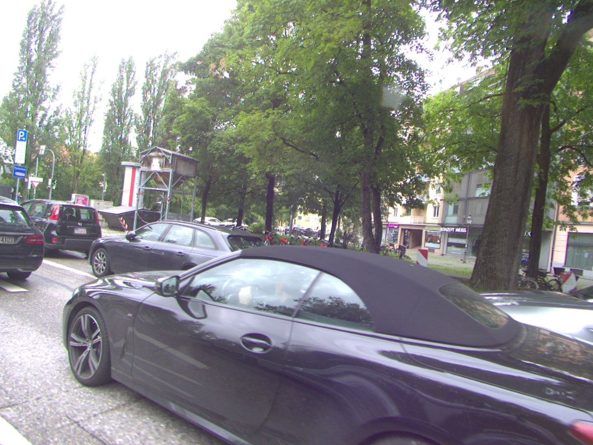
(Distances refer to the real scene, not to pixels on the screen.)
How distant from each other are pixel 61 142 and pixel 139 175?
35304 mm

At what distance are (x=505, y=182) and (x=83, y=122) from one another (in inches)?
2424

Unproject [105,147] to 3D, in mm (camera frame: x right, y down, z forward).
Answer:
(-31256, -11701, 60543)

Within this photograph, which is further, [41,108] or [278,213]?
[41,108]

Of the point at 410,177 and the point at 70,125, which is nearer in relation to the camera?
the point at 410,177

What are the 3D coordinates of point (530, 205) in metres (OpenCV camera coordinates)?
(5.82, -0.41, 9.03)

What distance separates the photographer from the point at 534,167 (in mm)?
9105

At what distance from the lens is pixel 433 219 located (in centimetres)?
4503

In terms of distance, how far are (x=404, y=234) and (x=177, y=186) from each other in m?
39.0

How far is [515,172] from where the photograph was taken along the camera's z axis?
9035 millimetres

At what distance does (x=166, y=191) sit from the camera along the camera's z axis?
19235 mm

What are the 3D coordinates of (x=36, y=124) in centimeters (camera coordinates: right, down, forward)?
(-3563, -1292, 5112)

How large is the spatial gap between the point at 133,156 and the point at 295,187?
49690 millimetres

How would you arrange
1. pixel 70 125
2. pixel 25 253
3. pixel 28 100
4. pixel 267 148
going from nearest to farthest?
pixel 25 253 < pixel 267 148 < pixel 28 100 < pixel 70 125

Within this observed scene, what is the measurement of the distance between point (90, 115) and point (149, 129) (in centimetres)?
1154

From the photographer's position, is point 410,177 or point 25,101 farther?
point 25,101

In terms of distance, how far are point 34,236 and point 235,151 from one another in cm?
1407

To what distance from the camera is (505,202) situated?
9.05 meters

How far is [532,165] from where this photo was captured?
351 inches

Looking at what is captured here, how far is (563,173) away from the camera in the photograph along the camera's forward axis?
696 inches

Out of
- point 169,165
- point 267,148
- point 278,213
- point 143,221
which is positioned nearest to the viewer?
point 267,148

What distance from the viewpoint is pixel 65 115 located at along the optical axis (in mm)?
57570

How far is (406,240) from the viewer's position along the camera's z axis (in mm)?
54218
